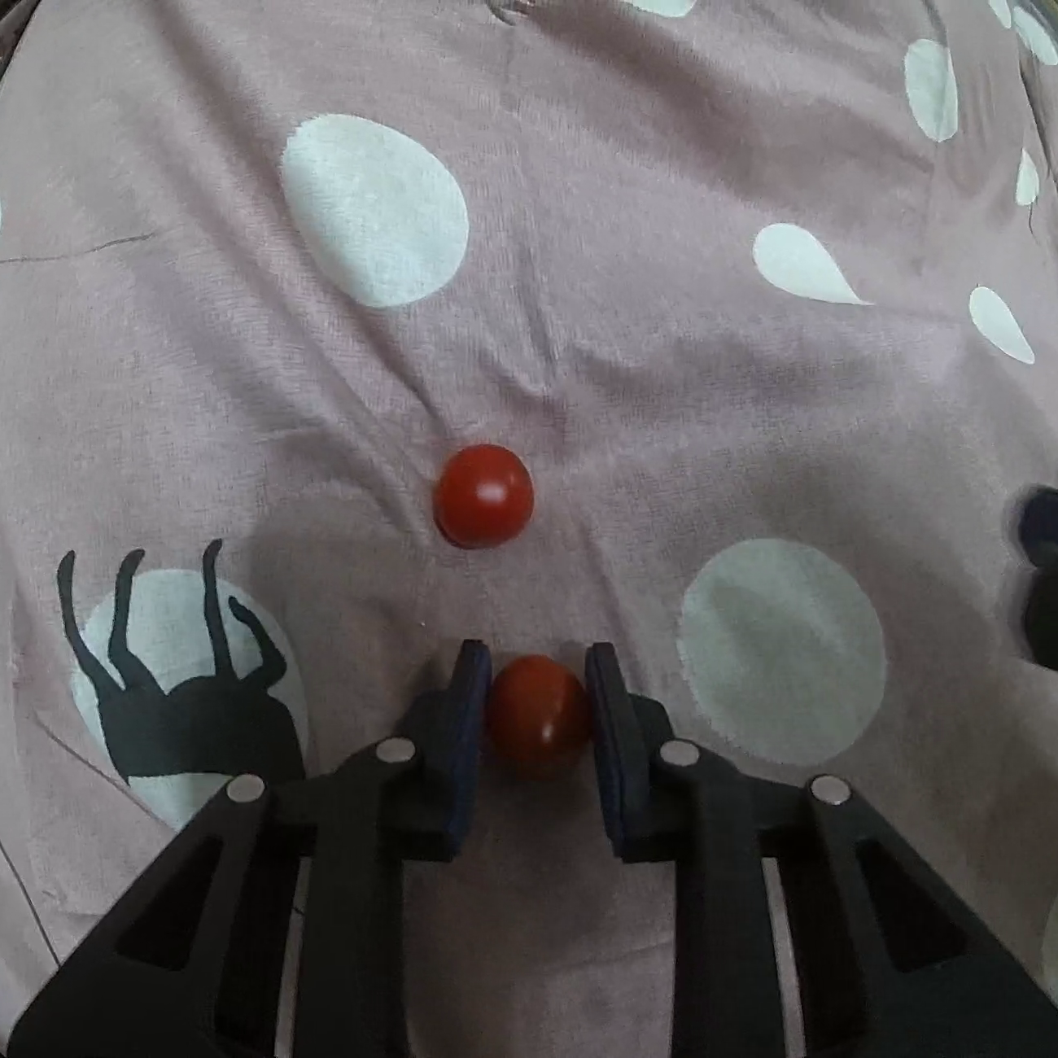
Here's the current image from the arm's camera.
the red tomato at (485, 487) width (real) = 1.1 inches
